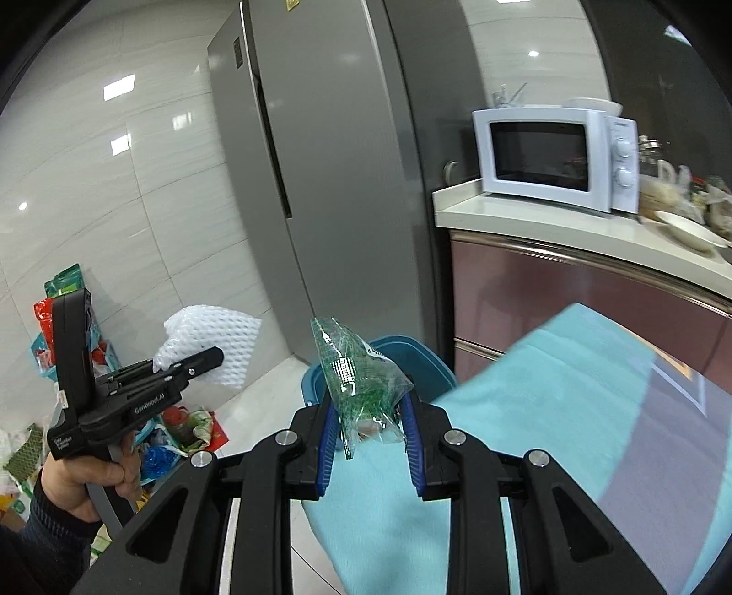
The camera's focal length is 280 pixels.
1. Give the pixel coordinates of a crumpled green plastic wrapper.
(362,375)
